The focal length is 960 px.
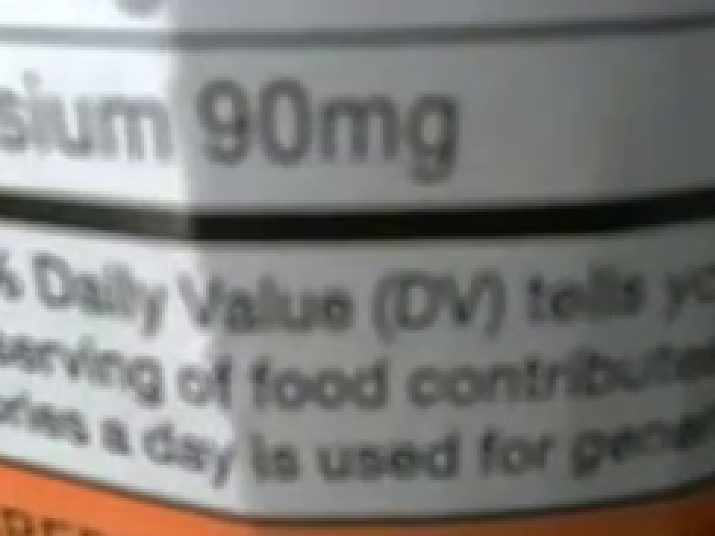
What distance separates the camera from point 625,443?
1.64 inches

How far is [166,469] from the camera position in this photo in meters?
0.041

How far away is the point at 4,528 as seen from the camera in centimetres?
4.4

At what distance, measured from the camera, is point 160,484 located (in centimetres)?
4.1

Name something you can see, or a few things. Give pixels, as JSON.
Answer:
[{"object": "cereal box", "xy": [392, 290]}]
